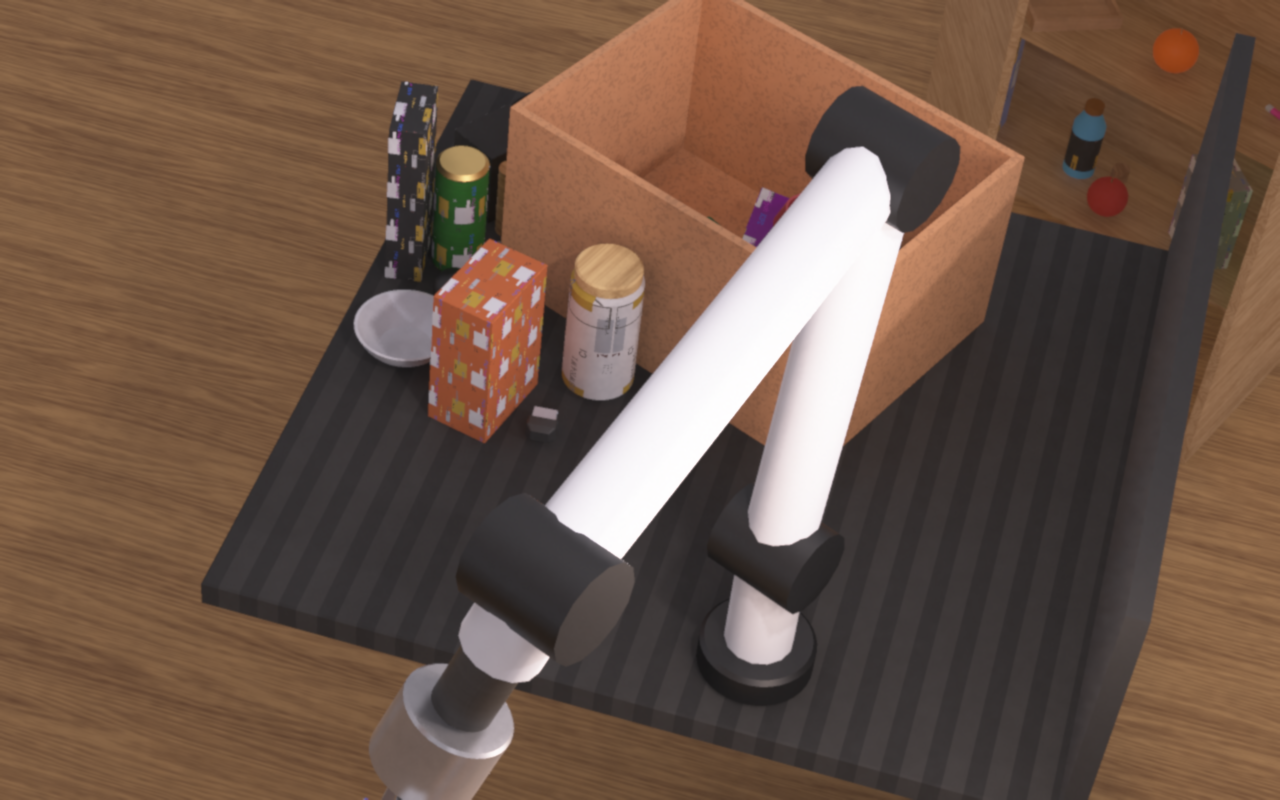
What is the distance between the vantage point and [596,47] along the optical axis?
430.2 cm

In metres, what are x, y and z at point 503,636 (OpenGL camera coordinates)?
(-0.090, -0.156, -1.724)

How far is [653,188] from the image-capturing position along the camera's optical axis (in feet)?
8.048

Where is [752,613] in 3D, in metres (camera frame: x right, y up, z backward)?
(0.097, -0.184, -2.256)

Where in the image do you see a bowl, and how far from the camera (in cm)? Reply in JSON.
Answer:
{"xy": [397, 327], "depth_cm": 260.1}

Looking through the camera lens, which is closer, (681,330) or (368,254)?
(681,330)

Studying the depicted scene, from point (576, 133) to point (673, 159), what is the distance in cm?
21.8

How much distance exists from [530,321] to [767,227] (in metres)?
0.273

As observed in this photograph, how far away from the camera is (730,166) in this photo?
2804 millimetres

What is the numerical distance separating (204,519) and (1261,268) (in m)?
1.458

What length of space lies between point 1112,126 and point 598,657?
7.004ft

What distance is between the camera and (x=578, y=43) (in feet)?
14.125

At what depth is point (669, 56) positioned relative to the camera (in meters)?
2.704

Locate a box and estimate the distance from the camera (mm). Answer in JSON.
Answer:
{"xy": [411, 180], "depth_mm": 2562}

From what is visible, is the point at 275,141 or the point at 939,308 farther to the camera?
the point at 275,141

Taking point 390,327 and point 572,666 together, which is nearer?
point 572,666

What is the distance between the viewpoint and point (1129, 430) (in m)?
2.596

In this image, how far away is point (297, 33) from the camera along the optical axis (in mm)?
4258

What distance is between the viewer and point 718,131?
9.144 feet
